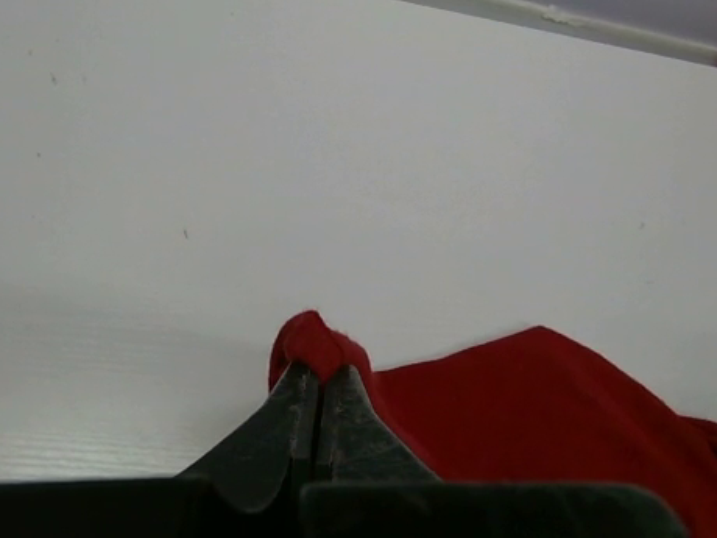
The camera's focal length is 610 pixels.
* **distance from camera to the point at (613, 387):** 40.9 cm
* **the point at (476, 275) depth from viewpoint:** 44.7 cm
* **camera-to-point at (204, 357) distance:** 37.3 cm
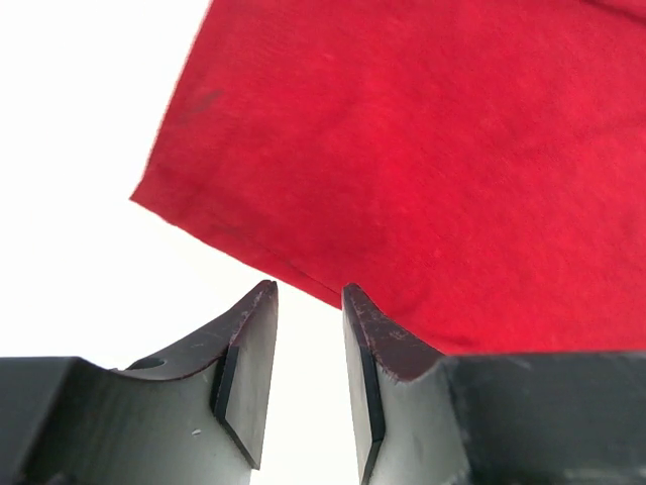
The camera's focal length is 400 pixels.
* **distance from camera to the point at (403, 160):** 20.5 cm
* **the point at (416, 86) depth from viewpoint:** 19.8 cm
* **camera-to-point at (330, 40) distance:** 18.9 cm
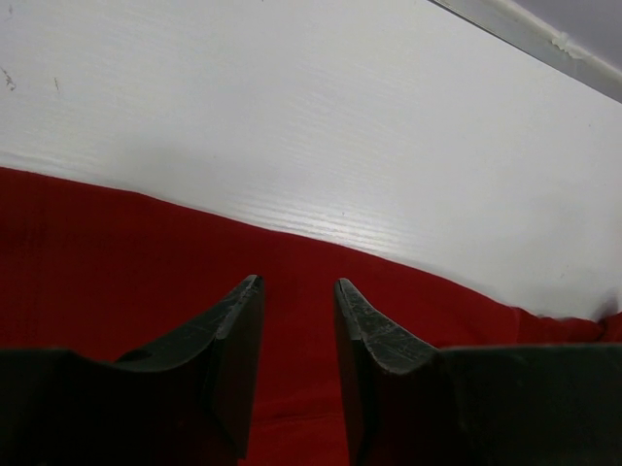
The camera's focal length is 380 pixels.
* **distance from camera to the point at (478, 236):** 32.7 cm
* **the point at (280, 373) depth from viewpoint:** 25.0 cm
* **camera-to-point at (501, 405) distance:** 3.1 cm
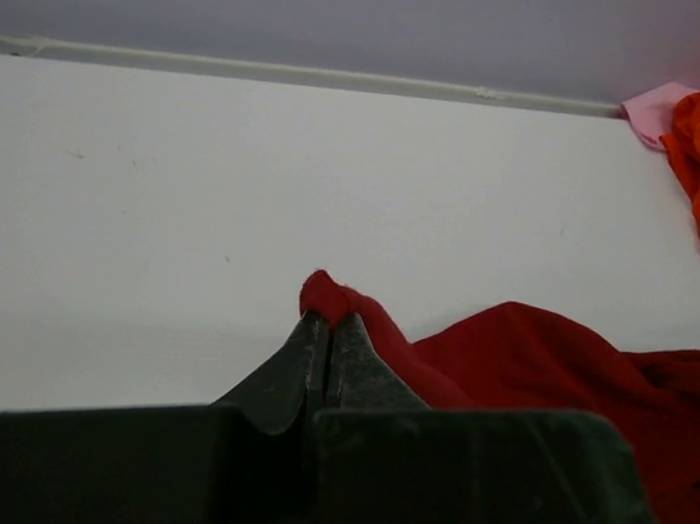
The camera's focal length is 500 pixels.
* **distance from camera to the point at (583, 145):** 63.9 cm
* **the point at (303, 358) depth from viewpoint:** 10.3 cm
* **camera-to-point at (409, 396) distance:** 8.4 cm
